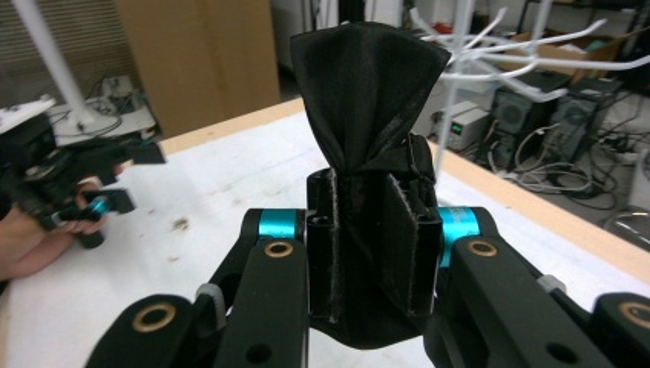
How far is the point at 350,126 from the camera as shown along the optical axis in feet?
0.31

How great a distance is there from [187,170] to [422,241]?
479mm

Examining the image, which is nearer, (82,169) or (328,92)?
(328,92)

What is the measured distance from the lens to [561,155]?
1.52 metres

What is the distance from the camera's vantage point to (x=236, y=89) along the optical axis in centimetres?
199.7

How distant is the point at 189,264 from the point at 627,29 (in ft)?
10.03

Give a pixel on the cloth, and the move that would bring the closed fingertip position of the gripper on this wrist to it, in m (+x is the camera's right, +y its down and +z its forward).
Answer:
(365,92), offset (0.003, -0.032, -0.018)

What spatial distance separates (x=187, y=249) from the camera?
0.37 metres

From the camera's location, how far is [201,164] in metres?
0.51

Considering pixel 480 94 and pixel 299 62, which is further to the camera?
pixel 480 94

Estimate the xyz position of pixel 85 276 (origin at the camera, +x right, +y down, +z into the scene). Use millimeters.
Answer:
(-251, 98, 346)

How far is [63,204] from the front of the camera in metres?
0.28

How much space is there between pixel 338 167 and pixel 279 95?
2174mm

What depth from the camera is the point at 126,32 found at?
1586 millimetres

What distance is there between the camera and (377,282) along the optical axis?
9.5cm

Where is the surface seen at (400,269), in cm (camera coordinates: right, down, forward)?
(1.9, 2.2, 8.5)

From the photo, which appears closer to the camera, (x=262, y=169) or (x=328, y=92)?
(x=328, y=92)

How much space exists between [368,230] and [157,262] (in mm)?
332
